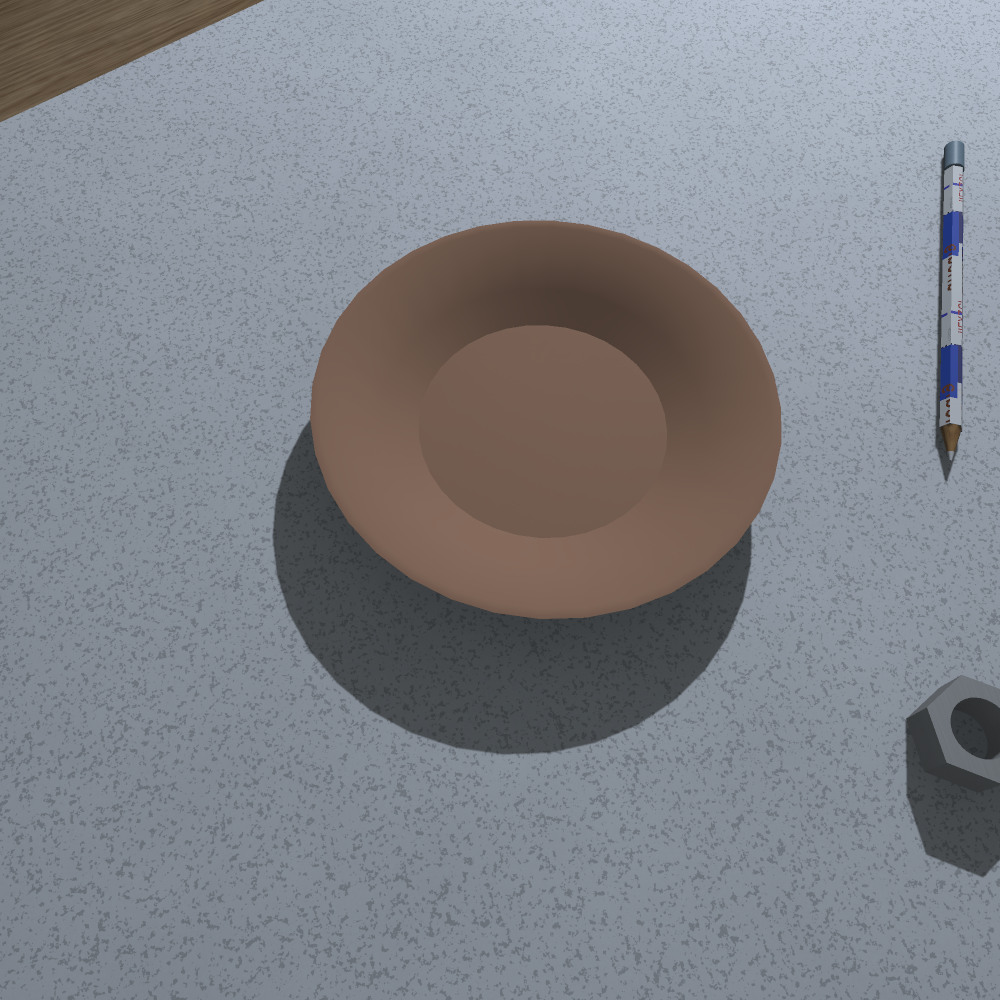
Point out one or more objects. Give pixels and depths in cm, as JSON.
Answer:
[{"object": "nut", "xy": [942, 742], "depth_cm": 24.0}, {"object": "plate", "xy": [546, 419], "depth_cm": 29.4}]

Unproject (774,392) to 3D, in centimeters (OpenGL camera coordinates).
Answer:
(8.6, 3.4, -28.0)

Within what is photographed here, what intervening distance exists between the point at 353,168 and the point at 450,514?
158 mm

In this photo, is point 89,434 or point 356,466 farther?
point 89,434

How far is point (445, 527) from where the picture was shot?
26.9cm

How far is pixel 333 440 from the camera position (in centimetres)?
27.1

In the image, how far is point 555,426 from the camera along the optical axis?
0.960 ft

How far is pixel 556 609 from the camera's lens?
24.6 cm

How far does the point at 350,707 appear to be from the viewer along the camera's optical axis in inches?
9.99

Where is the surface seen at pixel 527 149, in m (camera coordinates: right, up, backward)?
(0.011, 0.139, -0.356)

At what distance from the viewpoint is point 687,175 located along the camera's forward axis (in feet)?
1.152

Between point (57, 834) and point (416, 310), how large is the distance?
18.7 cm

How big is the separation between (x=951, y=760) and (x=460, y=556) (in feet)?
0.469

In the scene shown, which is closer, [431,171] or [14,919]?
[14,919]

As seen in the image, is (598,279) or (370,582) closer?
(370,582)

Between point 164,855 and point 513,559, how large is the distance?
123 mm

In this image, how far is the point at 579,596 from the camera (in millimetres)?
251

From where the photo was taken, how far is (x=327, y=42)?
1.252 ft
